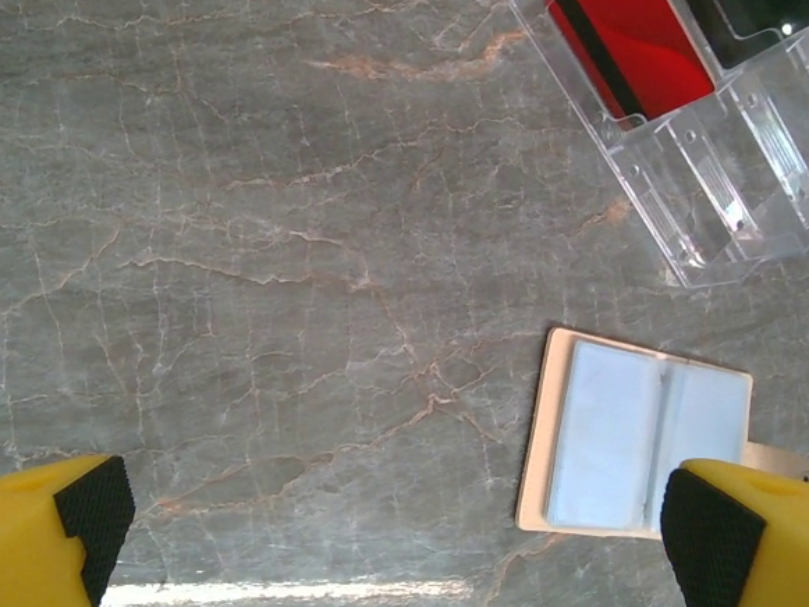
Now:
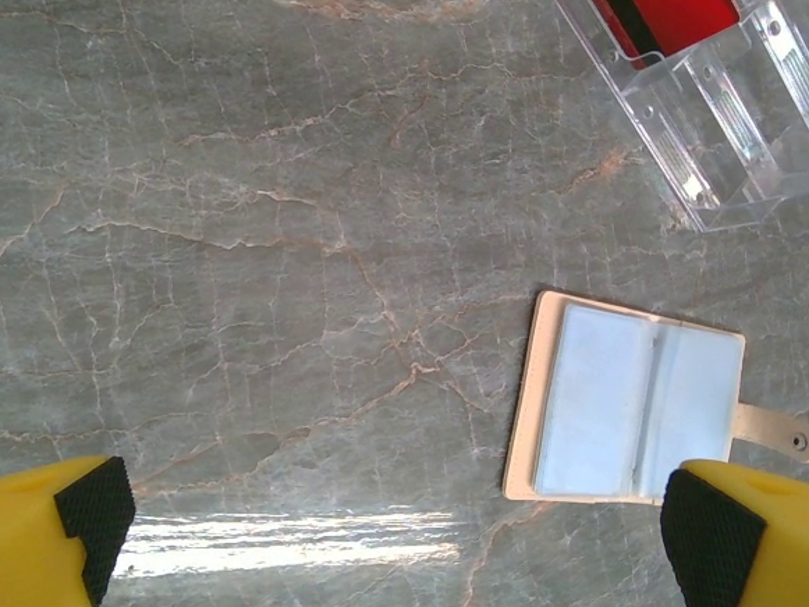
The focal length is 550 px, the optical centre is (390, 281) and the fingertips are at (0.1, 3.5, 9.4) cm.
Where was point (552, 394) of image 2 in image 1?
[563, 427]
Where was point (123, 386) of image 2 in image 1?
[163, 408]
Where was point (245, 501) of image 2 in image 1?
[271, 522]
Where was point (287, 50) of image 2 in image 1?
[320, 106]
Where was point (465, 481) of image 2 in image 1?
[479, 510]
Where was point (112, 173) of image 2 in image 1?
[162, 214]
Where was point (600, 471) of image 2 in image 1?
[611, 504]
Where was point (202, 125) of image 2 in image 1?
[243, 172]
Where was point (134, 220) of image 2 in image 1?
[179, 256]
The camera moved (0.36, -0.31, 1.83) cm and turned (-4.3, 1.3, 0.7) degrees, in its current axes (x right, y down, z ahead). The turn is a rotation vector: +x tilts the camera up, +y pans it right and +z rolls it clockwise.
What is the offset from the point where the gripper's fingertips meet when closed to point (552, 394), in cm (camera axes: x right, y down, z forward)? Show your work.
Same point in image 1: (563, 427)
Lens distortion: small
Corrected for the turn = (563, 427) rotated by (4.3, -1.3, -0.7) degrees = (548, 381)
Disparity in y = 381 - 394 = -13 px
Pixels from centre = 381 - 281 = 100 px
Depth = (focal length * move down - pixels from centre * move ahead) / disparity = (550 * (-0.31) - 100 * 1.83) / (-13) = (-170.5 - 183) / (-13) = -353.5 / (-13) = 27.2 cm
Right of the camera = (x - centre x) * depth / focal length = (552 - 390) * 27.2 / 550 = 8.0 cm
Down from the camera = (y - centre y) * depth / focal length = (394 - 281) * 27.2 / 550 = 5.6 cm
Offset = (right, down, depth) - fingertips = (8.0, 5.6, 27.2) - (0.1, 3.5, 9.4) = (7.9, 2.1, 17.8) cm
Between the fingers? no
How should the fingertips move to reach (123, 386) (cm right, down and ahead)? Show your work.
Same point in image 1: (163, 408)
Lens distortion: small
Corrected for the turn = (163, 408) rotated by (4.3, -1.3, -0.7) degrees = (153, 369)
Disparity in x = 153 - 123 = 30 px
Pixels from centre = 153 - 390 = -237 px
Depth = (focal length * move right - pixels from centre * move ahead) / disparity = (550 * 0.36 - (-237) * 1.83) / 30 = (198 - (-433.71)) / 30 = 631.71 / 30 = 21.1 cm
Right of the camera = (x - centre x) * depth / focal length = (123 - 390) * 21.1 / 550 = -10.2 cm
Down from the camera = (y - centre y) * depth / focal length = (386 - 281) * 21.1 / 550 = 4.0 cm
Offset = (right, down, depth) - fingertips = (-10.2, 4.0, 21.1) - (0.1, 3.5, 9.4) = (-10.3, 0.5, 11.7) cm
Between the fingers? no
